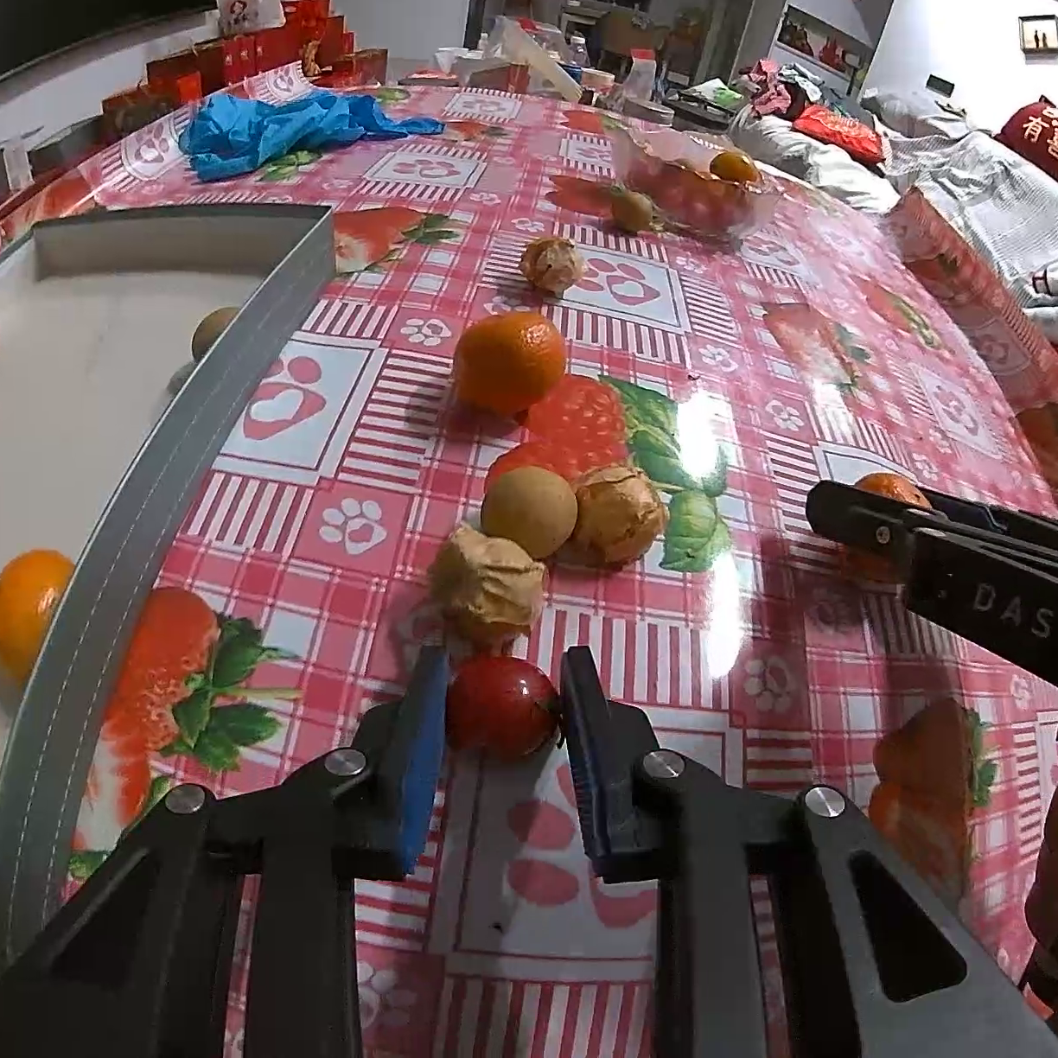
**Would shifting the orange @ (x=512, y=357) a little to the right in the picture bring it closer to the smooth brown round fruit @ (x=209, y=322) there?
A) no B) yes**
A

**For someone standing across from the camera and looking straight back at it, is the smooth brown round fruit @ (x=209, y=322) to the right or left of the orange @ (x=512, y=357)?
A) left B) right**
B

